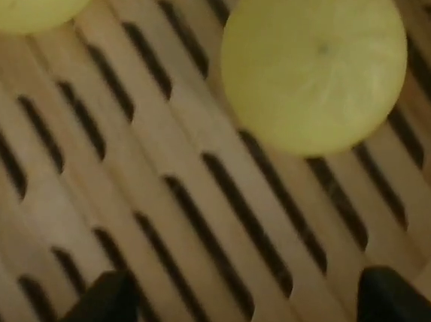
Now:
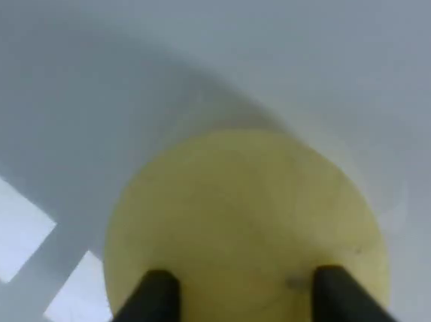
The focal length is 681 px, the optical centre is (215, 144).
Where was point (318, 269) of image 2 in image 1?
on the gripper
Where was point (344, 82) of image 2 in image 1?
out of view
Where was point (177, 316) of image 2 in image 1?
on the gripper
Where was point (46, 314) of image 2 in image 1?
out of view
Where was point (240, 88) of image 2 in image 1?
out of view
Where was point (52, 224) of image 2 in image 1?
out of view
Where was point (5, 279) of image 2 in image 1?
out of view
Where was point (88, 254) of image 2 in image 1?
out of view
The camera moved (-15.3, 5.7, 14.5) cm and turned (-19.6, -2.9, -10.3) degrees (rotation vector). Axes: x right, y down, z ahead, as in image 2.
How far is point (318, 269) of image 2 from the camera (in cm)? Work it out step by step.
Same point in image 1: it moves with the camera, so can't triangulate
Depth by eye ≈ 11.6 cm
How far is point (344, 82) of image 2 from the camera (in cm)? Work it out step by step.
Same point in image 1: out of view, so can't triangulate
Depth by eye ≈ 14.2 cm
